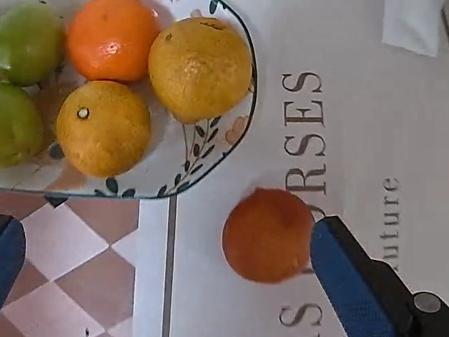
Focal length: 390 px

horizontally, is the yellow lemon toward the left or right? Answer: left
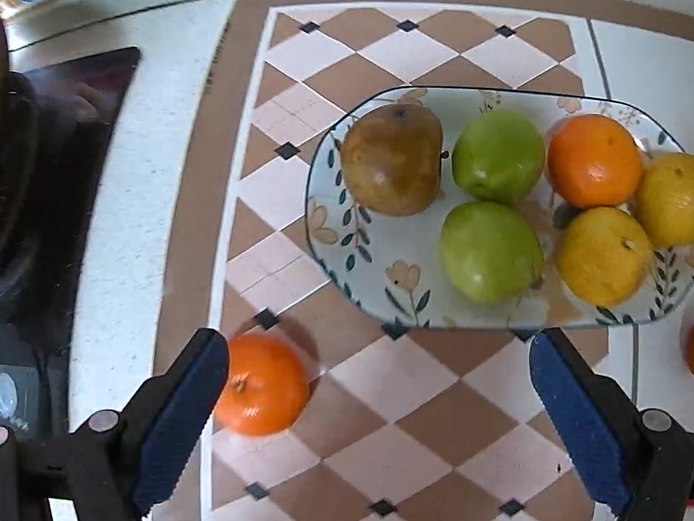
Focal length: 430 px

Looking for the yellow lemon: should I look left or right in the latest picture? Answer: right
